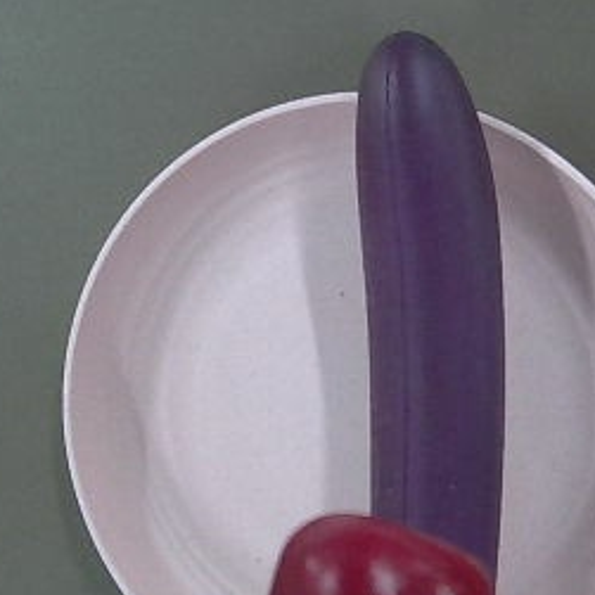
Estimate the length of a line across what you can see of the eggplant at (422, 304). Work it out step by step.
Real size ~ 3.8 cm
Endpoints: (369, 307), (502, 302)
Apparent size = sqrt((502 - 369)**2 + (307 - 302)**2) = 133 px
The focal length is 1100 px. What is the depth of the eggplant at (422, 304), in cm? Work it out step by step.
Depth = focal length * real size / apparent size = 1100 * 3.8 / 133 = 31.4 cm
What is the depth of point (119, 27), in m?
0.388
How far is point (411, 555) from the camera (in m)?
0.156
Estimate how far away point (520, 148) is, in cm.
32.7
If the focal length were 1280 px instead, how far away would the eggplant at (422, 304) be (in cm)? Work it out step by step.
Depth = focal length * real size / apparent size = 1280 * 3.8 / 133 = 36.6 cm
